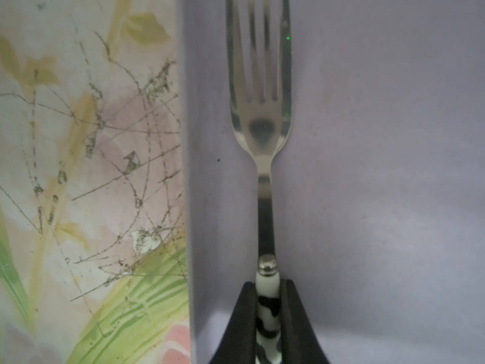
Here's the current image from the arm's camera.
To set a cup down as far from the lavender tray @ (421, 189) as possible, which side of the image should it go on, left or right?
left
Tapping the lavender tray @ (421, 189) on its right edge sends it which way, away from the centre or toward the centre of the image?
toward the centre
